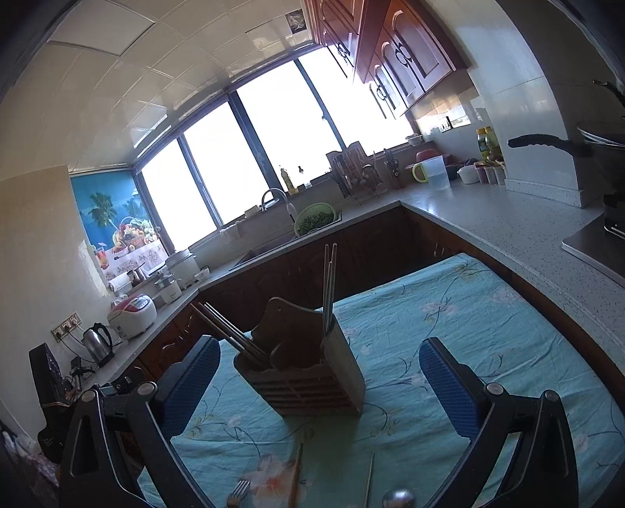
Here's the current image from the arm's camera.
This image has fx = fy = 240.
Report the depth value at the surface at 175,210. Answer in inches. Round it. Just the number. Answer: 78
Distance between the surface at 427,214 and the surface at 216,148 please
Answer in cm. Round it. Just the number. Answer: 182
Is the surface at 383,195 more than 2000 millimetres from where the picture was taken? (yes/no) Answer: no
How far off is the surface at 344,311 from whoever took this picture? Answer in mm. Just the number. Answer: 532
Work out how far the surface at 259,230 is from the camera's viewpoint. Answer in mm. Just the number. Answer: 1838
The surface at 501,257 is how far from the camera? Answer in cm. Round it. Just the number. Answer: 36
